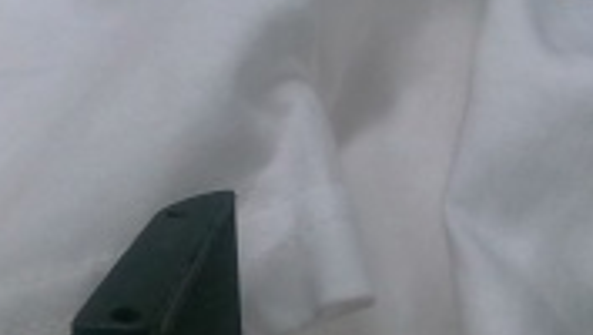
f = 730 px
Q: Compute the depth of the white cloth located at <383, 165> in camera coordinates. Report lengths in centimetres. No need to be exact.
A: Around 14 cm
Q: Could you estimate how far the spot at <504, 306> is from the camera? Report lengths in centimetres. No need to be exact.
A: Around 10 cm
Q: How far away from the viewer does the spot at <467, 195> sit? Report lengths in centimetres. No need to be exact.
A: Around 11 cm
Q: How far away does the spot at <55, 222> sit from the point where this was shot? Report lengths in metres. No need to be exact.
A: Around 0.11 m
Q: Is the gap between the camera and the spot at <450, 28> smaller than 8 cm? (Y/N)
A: N
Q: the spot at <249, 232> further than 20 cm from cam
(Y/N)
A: N
